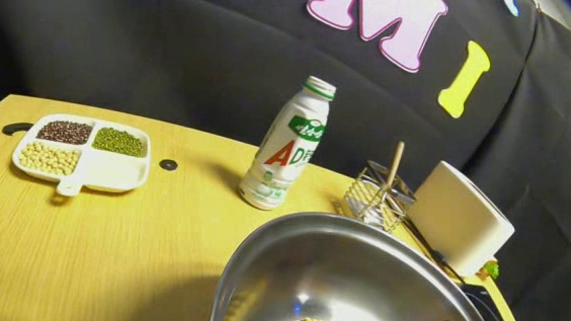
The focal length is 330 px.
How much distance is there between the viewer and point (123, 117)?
0.499 m

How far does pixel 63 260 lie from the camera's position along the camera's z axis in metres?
0.196

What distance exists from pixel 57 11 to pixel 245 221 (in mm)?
495

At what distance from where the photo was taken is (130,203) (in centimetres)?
30.7

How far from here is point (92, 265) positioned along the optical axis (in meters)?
0.209

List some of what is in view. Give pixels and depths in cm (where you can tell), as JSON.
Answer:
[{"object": "steel pot", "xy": [329, 284], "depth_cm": 24.6}, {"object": "white bottle", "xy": [286, 146], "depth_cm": 39.9}, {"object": "wire holder", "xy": [378, 198]}, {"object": "white toaster", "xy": [461, 216]}]

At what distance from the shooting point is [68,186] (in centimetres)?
25.3

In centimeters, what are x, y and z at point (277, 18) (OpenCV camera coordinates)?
(1.2, -32.9, 61.3)

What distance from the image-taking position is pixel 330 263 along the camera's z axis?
0.797 feet

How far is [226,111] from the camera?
0.664 metres

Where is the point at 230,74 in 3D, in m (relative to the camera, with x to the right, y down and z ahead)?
(-0.097, -0.197, 0.629)

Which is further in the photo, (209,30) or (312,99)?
(209,30)

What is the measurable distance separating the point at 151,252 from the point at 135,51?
44.0 centimetres

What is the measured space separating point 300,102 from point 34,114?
37.7 centimetres

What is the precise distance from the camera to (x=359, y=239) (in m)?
0.248

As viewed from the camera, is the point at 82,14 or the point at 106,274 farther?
the point at 82,14

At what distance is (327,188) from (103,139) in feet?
1.345

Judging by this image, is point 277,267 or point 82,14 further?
point 82,14
